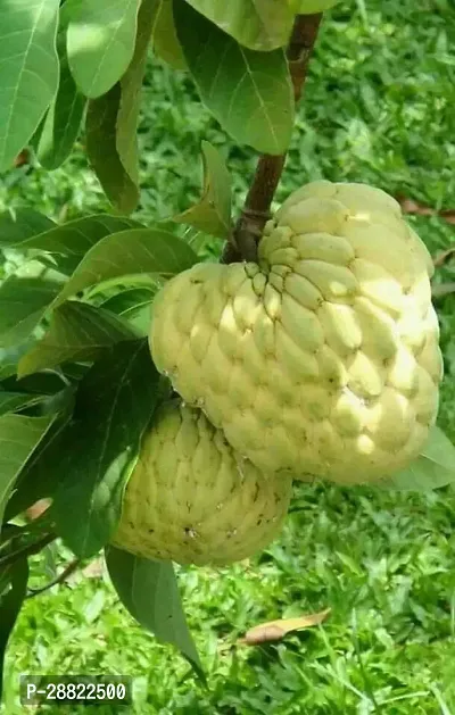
Input: Is the pale green custard apple fruit located at (x=312, y=338) more than 70 centimetres from where the picture was taken? (yes/no)
Output: no
Input: Depth to the branch located at (x=271, y=163), please.
Output: about 61.5 centimetres
Input: I'm wondering how far the branch located at (x=271, y=163) is from the green leaf located at (x=104, y=445).
Output: about 12.0 centimetres
Input: Is the green leaf located at (x=104, y=445) more in the foreground than the dry brown leaf on grass located at (x=281, y=628)? (yes/no)
Output: yes
